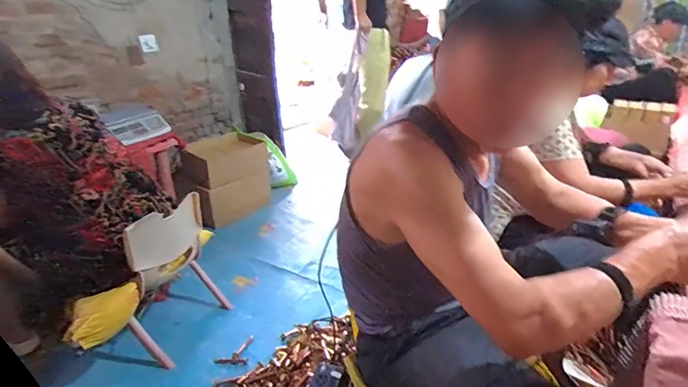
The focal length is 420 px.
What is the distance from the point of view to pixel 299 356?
131.6cm

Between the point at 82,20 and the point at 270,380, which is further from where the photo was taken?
the point at 82,20

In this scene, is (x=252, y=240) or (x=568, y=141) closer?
(x=568, y=141)

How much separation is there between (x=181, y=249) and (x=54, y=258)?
35.4cm

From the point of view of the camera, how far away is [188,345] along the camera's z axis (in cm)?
157.1

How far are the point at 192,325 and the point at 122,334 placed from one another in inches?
9.34

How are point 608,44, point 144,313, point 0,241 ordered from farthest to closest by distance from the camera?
point 144,313 > point 608,44 > point 0,241

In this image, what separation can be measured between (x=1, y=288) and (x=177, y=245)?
19.99 inches

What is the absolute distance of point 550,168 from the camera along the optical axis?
1.32 metres

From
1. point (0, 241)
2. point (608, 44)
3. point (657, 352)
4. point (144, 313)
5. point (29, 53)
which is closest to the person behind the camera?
point (657, 352)

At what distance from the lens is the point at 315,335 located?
1.36m

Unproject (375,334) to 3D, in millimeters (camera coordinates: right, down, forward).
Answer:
(60, 271, 805)

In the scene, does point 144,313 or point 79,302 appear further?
point 144,313

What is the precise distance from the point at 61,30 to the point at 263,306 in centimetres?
158.8

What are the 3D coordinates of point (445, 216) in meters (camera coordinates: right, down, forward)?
(0.149, 0.034, 0.612)

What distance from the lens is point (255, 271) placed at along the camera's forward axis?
6.133 feet

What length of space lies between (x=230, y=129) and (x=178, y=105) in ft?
1.12

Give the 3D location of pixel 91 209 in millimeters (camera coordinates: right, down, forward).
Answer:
(-736, 45, 1221)

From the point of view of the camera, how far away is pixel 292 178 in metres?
2.59

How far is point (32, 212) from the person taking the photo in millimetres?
1219

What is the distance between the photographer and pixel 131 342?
145.3cm

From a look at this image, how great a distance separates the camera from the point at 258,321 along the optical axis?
1.57 metres

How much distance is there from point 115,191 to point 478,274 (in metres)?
1.17
